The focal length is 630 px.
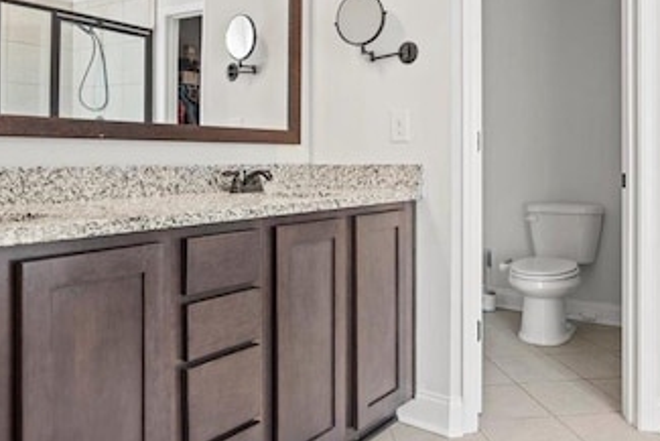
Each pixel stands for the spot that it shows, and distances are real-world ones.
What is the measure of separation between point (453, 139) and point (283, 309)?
92 cm

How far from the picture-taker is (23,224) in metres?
1.13

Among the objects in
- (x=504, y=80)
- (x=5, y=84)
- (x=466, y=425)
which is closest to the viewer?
(x=5, y=84)

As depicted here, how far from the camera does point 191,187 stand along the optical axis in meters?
2.14

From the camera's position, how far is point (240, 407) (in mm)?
1632

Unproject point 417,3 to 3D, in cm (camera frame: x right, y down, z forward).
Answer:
(32, -81, 226)

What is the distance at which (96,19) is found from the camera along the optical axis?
181 cm

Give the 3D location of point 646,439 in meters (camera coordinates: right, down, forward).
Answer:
(1.10, 0.75, 2.26)

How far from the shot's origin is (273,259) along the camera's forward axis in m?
1.71

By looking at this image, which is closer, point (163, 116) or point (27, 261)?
point (27, 261)

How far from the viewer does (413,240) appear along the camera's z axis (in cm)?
234

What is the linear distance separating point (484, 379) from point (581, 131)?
170 centimetres

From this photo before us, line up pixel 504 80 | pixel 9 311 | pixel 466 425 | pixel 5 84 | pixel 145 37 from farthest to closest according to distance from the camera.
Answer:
pixel 504 80, pixel 466 425, pixel 145 37, pixel 5 84, pixel 9 311

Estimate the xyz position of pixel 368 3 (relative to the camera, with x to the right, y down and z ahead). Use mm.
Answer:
(148, -838, 2342)

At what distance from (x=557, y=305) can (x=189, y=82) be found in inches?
87.3

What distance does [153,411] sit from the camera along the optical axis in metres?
1.40

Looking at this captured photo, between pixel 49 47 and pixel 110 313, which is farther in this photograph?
pixel 49 47

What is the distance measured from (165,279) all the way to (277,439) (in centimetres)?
62

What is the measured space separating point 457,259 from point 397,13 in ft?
3.10

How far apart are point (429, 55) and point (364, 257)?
788mm

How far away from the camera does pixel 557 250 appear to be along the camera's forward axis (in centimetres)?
367

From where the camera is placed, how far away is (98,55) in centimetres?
184

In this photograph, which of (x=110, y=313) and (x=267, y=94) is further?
(x=267, y=94)
